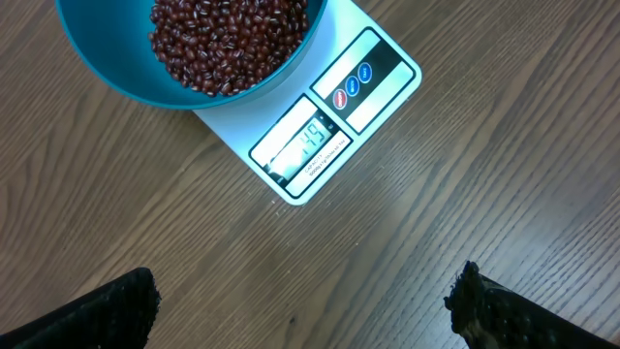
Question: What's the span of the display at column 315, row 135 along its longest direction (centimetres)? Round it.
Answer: 5 cm

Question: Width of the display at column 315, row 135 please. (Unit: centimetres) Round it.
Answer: 2 cm

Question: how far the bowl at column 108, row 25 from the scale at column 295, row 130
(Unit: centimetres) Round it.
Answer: 15 cm

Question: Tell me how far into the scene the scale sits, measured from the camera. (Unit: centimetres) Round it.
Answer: 25 cm

